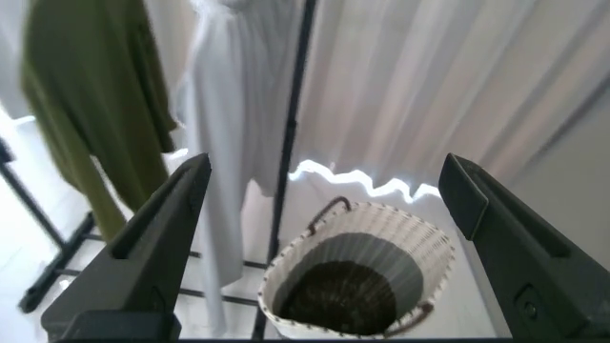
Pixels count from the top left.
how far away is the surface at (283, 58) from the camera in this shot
57.8 cm.
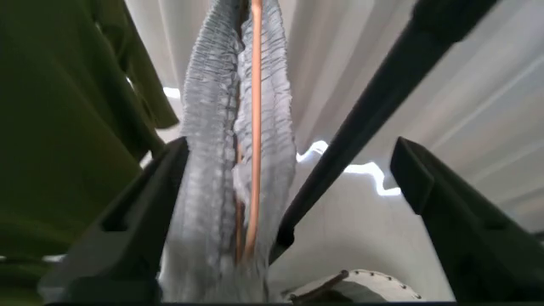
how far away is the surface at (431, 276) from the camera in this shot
114.3 cm.
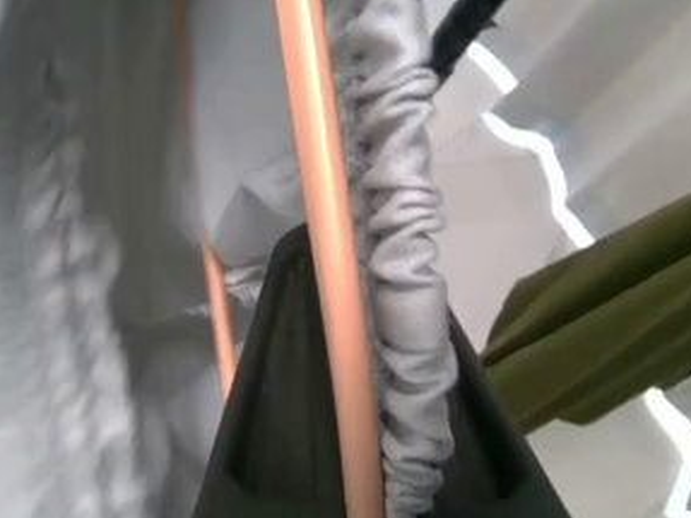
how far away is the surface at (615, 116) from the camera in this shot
151.4 cm.
